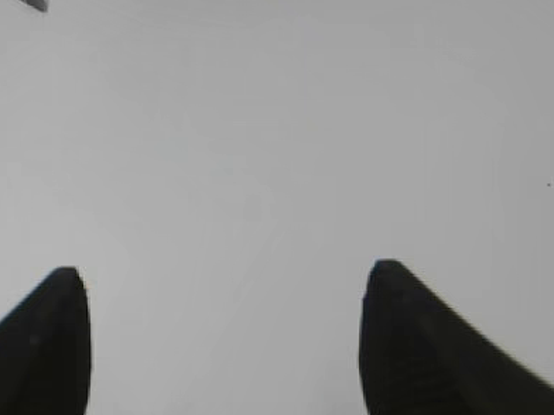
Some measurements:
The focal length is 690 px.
* **point 352,20 vs point 130,284 farther:** point 352,20
* **point 546,54 camera range:** 0.435 metres
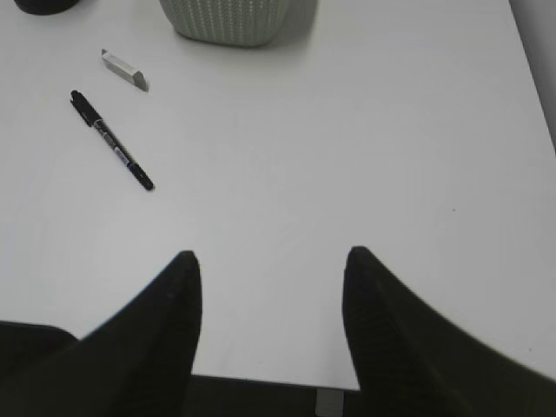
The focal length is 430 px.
* **point 24,88 vs point 318,236 farther:** point 24,88
* **point 237,404 camera range:** 0.309 metres
